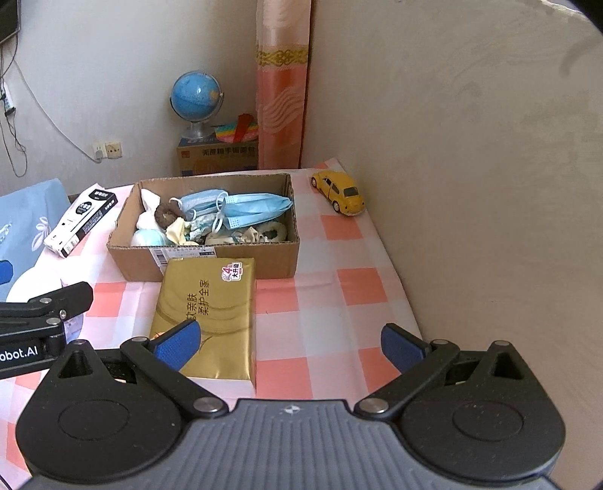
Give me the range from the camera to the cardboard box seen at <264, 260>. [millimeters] Approx. 314 millimeters.
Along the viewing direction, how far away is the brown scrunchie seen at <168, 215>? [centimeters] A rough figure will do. Approx. 35 centimeters.
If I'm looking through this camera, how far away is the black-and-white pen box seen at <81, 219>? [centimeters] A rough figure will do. Approx. 38 centimeters.
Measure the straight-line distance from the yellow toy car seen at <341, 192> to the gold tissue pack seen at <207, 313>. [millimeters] Approx. 285 millimeters.
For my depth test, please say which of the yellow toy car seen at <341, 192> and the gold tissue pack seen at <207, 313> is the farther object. The yellow toy car.
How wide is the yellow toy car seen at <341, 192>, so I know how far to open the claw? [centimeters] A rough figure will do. Approx. 5 centimeters.
